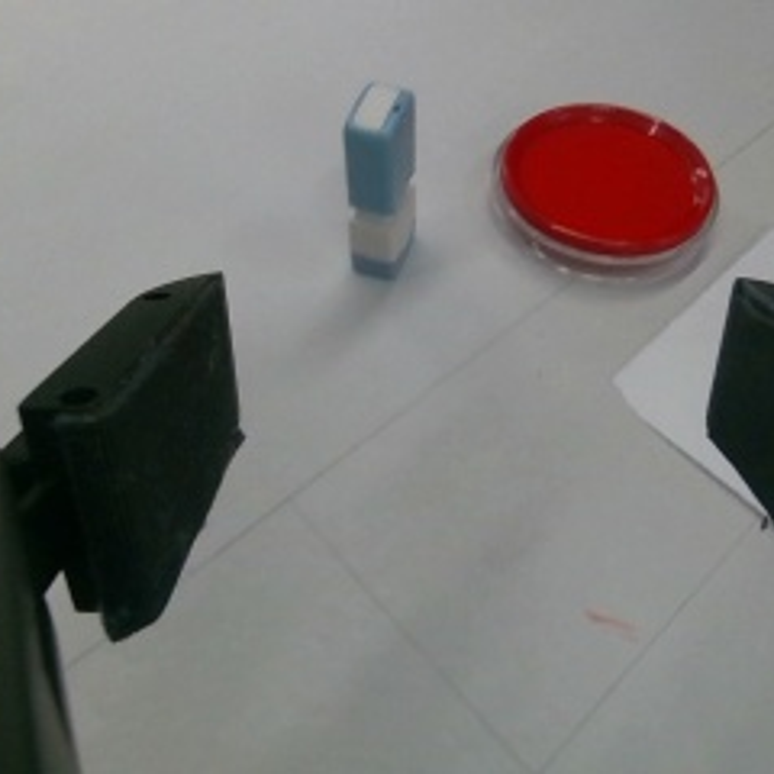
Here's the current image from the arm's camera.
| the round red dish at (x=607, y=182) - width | 3.0 inches |
